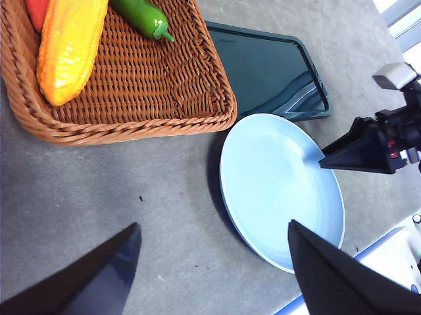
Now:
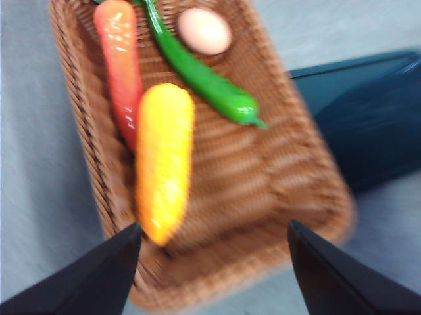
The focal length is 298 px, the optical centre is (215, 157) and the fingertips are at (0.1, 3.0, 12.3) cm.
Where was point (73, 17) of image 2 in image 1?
out of view
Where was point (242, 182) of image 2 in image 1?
[146, 90]
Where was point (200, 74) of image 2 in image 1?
out of view
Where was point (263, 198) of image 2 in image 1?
[164, 106]
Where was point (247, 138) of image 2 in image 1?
[156, 55]
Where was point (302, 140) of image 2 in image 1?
[203, 55]
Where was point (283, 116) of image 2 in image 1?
[190, 36]
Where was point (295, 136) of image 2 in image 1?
[197, 53]
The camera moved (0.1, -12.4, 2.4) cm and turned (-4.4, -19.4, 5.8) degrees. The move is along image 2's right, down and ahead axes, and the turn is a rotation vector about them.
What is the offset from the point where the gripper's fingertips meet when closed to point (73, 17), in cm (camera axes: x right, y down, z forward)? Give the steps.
Same point in image 1: out of view, so can't triangulate
Depth: about 28.0 cm
Right of the camera = (x - centre x) * depth / focal length = (73 - 215) * 28.0 / 298 = -13.3 cm
Down from the camera = (y - centre y) * depth / focal length = (17 - 157) * 28.0 / 298 = -13.2 cm
From the fingertips = (right, down, depth) - fingertips = (-13.3, -13.2, 28.0) - (0.1, 3.0, 12.3) = (-13.4, -16.2, 15.7) cm
Would closing now pinch that exact spot? no
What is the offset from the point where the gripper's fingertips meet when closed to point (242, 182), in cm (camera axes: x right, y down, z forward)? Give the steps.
Same point in image 1: (146, 90)
Lens distortion: small
Corrected for the turn = (146, 90) rotated by (4.4, 19.4, -5.8) degrees = (240, 69)
Parallax in y = 69 - 182 = -113 px
Pixels from centre = 69 - 157 = -88 px
Depth = (focal length * move down - pixels from centre * move ahead) / parallax = (298 * (-12.4) - (-88) * 2.4) / (-113) = (-3695.2 - (-211.2)) / (-113) = -3484 / (-113) = 30.8 cm
Right of the camera = (x - centre x) * depth / focal length = (242 - 215) * 30.8 / 298 = 2.8 cm
Down from the camera = (y - centre y) * depth / focal length = (182 - 157) * 30.8 / 298 = 2.6 cm
From the fingertips = (right, down, depth) - fingertips = (2.8, 2.6, 30.8) - (0.1, 3.0, 12.3) = (2.7, -0.4, 18.5) cm
Would closing now pinch that exact spot? no
